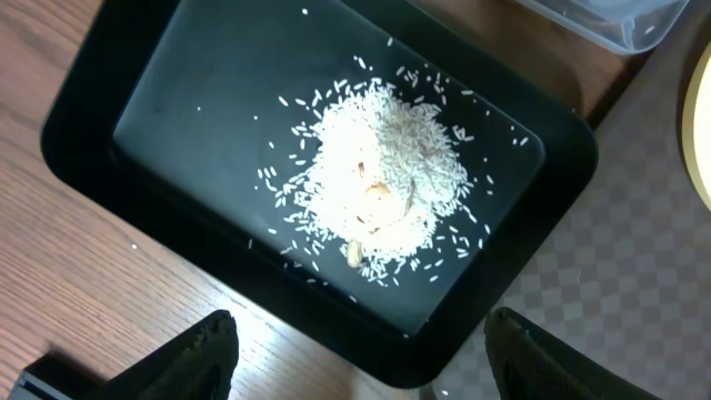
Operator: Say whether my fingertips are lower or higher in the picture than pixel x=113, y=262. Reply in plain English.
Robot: In the picture, the fingertips appear lower than pixel x=113, y=262.
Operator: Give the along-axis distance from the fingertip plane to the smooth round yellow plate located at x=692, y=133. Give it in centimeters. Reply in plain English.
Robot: The smooth round yellow plate is 13.8cm ahead.
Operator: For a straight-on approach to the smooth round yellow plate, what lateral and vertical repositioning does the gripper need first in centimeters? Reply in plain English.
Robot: Jog 19.9cm right and 1.4cm up.
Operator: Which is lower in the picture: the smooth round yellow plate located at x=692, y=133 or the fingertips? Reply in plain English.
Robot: In the picture, the fingertips appear lower than the smooth round yellow plate located at x=692, y=133.
